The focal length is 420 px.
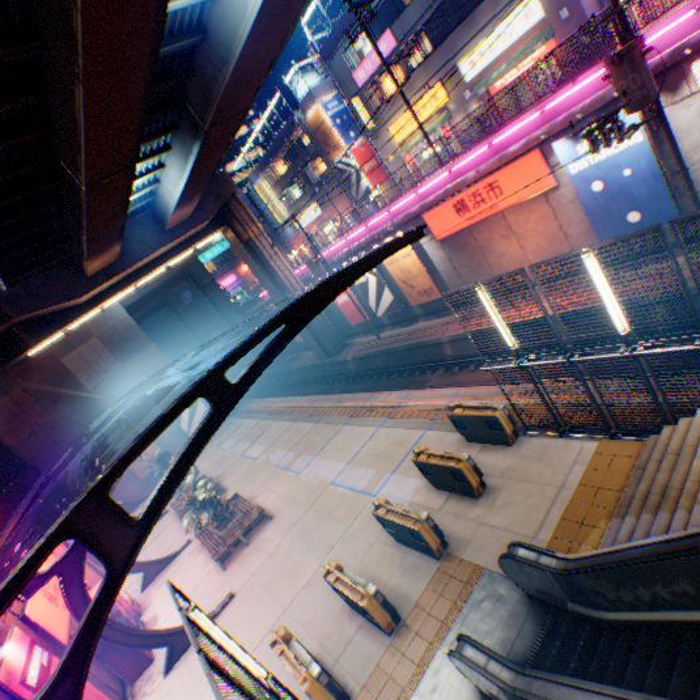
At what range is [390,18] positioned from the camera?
28649mm

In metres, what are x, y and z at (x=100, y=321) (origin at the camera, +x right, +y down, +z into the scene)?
(-19.85, -2.21, 33.17)

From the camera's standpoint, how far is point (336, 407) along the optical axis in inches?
921

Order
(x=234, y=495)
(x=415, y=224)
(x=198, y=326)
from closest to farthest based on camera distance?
(x=234, y=495), (x=415, y=224), (x=198, y=326)

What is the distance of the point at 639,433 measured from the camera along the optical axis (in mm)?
9913

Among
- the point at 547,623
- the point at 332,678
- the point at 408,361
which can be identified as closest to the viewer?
the point at 547,623

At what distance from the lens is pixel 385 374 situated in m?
26.3

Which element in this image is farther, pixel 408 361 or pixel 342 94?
pixel 342 94

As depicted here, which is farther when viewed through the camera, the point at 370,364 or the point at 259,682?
the point at 370,364

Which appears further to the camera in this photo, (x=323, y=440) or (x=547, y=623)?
(x=323, y=440)

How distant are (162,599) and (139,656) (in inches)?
137

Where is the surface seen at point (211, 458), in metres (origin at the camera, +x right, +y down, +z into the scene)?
(-10.16, 8.00, 30.24)

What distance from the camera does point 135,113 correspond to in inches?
496

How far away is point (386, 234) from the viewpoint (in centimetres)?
2461

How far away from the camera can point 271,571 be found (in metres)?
14.1

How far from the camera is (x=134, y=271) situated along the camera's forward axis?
26.7 m

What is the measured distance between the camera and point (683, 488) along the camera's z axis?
6.89 meters

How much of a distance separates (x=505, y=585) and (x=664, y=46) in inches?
622

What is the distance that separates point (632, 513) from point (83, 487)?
418 inches

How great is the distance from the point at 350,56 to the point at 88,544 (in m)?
36.0

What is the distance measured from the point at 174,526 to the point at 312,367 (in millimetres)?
17129

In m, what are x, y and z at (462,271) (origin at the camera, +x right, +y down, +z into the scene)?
(6.02, -4.16, 22.71)

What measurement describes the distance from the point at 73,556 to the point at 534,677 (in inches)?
494
